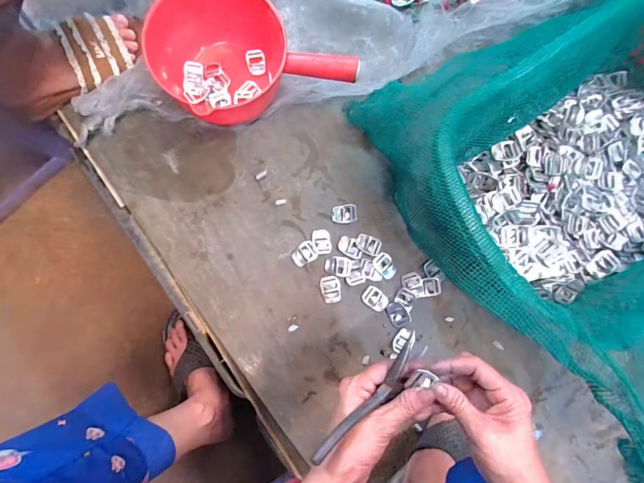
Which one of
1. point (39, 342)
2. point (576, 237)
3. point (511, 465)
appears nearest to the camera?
point (511, 465)

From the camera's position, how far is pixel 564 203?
0.458 metres

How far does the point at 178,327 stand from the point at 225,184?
10.88 inches

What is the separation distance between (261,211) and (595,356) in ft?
1.474

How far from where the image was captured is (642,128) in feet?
1.653

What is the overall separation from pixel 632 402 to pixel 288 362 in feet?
1.296

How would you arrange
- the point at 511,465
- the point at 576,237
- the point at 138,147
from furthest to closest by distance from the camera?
the point at 138,147 > the point at 576,237 > the point at 511,465

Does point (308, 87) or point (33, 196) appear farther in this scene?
point (33, 196)

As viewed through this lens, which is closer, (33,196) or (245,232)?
(245,232)

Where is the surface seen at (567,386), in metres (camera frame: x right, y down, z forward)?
(0.380, 0.224, 0.519)

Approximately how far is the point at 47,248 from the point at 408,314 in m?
0.664

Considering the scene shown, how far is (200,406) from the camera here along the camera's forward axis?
51.6 cm

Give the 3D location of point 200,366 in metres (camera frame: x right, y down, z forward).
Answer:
(-0.206, 0.211, 0.567)

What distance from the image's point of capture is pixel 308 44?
0.543m

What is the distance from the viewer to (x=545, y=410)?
51.7 centimetres

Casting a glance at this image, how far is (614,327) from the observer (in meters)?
0.387

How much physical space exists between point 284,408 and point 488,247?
0.354 m

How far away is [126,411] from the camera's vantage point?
16.62 inches

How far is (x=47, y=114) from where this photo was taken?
0.517 meters

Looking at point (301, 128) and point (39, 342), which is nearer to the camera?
point (301, 128)

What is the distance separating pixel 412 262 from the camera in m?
0.522

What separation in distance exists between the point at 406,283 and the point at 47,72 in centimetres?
60.9

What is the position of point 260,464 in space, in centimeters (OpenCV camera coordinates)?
(-11.3, 41.1, 61.8)
